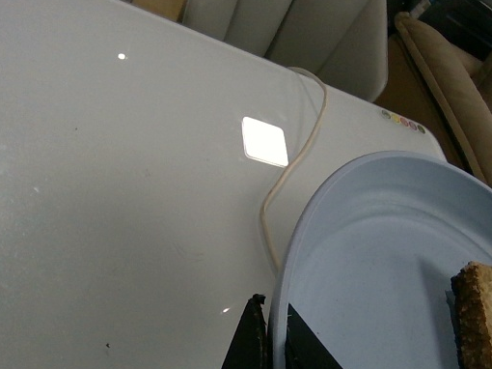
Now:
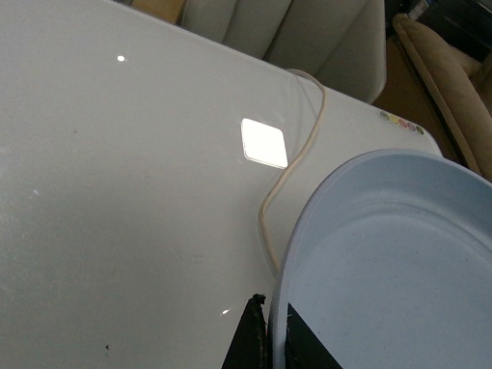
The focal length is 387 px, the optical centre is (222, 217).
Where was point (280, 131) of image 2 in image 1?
[281, 130]
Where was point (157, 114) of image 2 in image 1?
[158, 112]
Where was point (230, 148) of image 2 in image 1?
[231, 146]
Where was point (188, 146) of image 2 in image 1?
[189, 144]
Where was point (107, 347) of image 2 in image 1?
[108, 345]
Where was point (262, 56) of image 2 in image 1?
[264, 54]
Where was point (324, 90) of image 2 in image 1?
[326, 88]
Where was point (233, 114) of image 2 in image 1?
[235, 112]
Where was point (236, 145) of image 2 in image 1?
[237, 143]
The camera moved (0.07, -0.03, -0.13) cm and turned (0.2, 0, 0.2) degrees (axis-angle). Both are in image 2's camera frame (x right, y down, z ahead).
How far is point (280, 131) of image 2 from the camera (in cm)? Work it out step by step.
Match in image 1: (281, 130)
Lens distortion: small
Without the rotation = (281, 130) rotated by (-0.2, 0, -0.2) degrees = (281, 131)
Parallax in x = 281 - 280 = 1 px, too small to triangulate
Depth by eye ≈ 59.8 cm
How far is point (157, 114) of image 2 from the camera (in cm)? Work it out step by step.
Match in image 1: (158, 112)
Lens distortion: small
Without the rotation = (158, 112) rotated by (-0.2, 0, -0.2) degrees = (158, 114)
Parallax in x = 158 - 157 = 1 px, too small to triangulate
Depth by eye ≈ 49.6 cm
